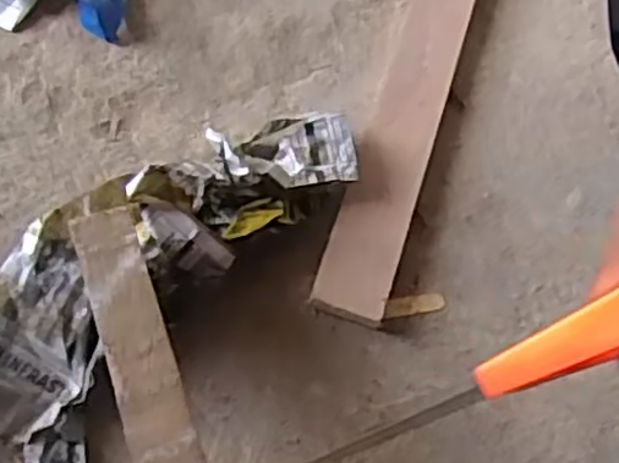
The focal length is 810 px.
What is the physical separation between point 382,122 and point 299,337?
196 mm

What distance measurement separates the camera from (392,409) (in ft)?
1.998

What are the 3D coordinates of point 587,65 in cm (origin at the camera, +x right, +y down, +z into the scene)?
(25.3, -15.3, 76.5)

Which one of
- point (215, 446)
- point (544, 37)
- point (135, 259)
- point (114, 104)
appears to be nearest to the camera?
point (135, 259)

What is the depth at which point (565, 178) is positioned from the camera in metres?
0.724

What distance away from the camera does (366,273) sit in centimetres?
63.9

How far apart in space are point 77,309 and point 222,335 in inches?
4.33

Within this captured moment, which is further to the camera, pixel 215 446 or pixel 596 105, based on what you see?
pixel 596 105

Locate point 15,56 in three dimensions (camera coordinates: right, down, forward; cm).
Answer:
(-26.4, -15.7, 70.5)

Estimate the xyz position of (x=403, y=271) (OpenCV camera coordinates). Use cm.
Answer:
(7.3, 3.1, 65.5)

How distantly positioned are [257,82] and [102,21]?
0.147 metres

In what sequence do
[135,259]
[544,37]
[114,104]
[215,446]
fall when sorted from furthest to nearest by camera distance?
[544,37], [114,104], [215,446], [135,259]

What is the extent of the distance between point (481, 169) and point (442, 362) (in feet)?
0.586

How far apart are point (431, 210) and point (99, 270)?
290mm

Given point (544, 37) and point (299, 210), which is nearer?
point (299, 210)

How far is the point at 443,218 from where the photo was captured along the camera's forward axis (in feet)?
2.246

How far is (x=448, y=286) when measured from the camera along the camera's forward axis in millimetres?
657

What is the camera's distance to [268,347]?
2.050 ft

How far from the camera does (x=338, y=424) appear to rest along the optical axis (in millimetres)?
601

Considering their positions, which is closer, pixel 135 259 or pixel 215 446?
pixel 135 259

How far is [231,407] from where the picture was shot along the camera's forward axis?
601mm

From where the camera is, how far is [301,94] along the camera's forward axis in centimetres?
72.0

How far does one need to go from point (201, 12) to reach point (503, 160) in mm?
304
